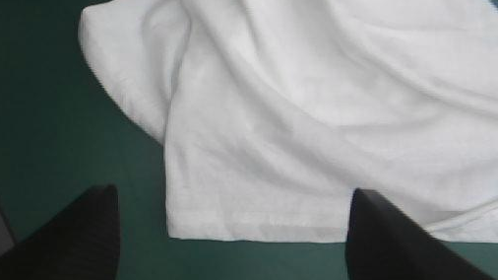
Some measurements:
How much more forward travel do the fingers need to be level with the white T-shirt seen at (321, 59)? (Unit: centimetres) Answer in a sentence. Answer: Depth-wise, along the approach, the white T-shirt seen at (321, 59) lies in front of the fingers by 23.6 centimetres.
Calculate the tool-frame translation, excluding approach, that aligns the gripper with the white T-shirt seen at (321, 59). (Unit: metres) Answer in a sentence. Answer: The sideways and vertical offset from the gripper's axis to the white T-shirt seen at (321, 59) is 0.064 metres to the right and 0.029 metres down.
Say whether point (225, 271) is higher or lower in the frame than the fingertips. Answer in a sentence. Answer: Point (225, 271) is lower in the frame.
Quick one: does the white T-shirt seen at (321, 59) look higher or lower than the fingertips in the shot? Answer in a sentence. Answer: In the shot, the white T-shirt seen at (321, 59) appears higher than the fingertips.
